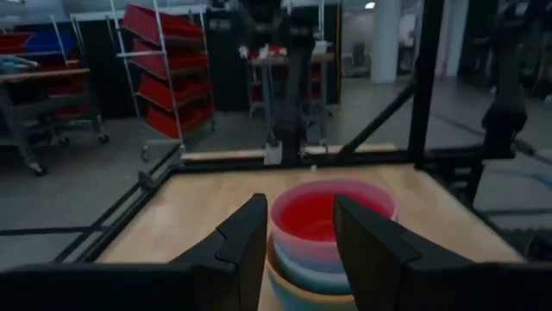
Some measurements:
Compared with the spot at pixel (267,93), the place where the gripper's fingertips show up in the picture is lower.
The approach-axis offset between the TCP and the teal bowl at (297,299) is 6 in.
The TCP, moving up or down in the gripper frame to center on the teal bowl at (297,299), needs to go 8 in down.
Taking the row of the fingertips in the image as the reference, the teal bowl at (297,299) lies below it.
